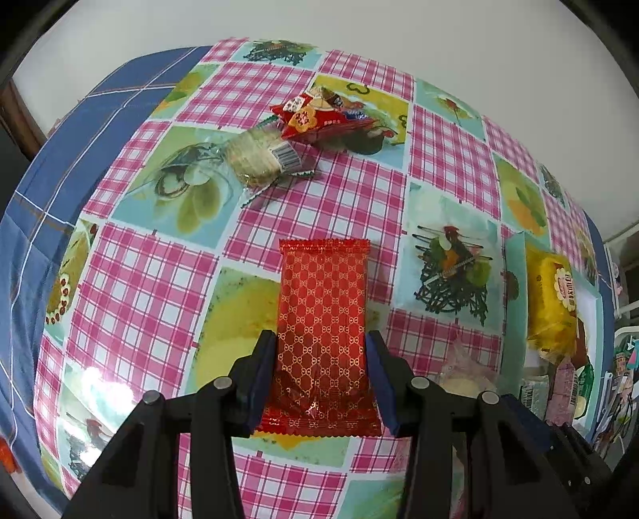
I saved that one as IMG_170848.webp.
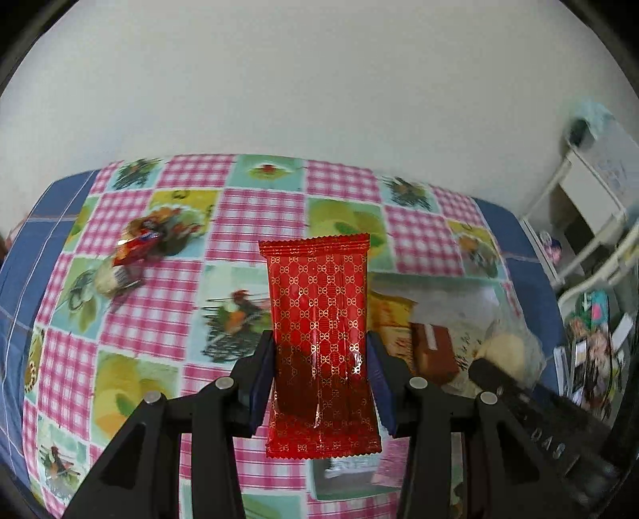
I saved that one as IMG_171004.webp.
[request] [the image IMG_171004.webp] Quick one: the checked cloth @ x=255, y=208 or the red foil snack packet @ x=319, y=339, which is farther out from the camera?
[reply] checked cloth
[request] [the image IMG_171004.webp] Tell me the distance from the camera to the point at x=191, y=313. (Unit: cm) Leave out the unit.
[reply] 24.1
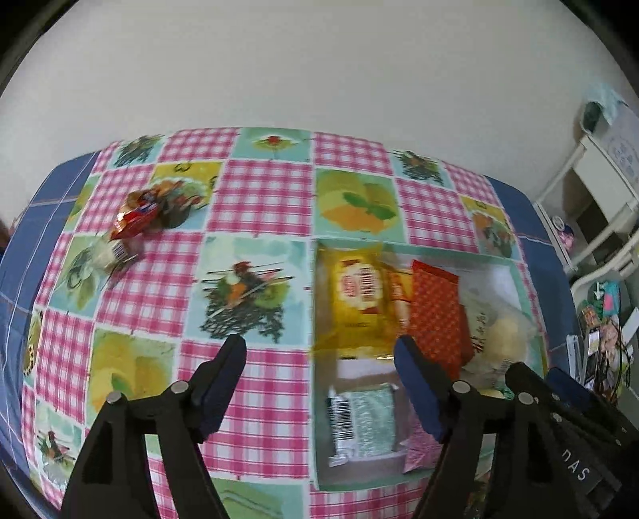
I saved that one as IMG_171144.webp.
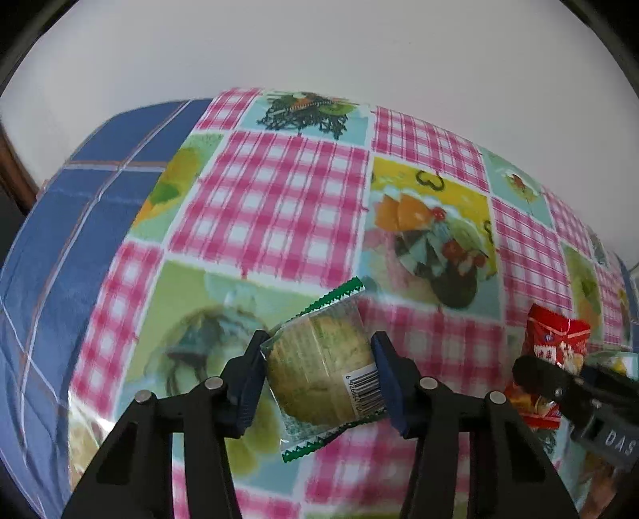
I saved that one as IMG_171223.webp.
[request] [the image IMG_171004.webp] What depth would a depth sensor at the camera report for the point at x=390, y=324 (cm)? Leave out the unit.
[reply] 22.7
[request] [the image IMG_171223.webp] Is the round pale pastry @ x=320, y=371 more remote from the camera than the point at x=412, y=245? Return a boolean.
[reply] false
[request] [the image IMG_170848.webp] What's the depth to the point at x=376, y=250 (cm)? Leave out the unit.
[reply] 17.9
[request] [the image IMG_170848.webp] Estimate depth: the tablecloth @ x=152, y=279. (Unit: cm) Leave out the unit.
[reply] 14.8
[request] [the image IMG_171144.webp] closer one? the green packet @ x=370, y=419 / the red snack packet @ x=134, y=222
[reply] green packet
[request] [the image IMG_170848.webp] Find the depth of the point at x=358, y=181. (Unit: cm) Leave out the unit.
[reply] 19.4
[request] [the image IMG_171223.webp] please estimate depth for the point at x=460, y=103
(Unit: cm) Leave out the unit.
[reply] 18.4
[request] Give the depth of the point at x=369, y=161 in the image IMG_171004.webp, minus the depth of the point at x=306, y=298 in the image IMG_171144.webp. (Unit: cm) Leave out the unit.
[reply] 16.0
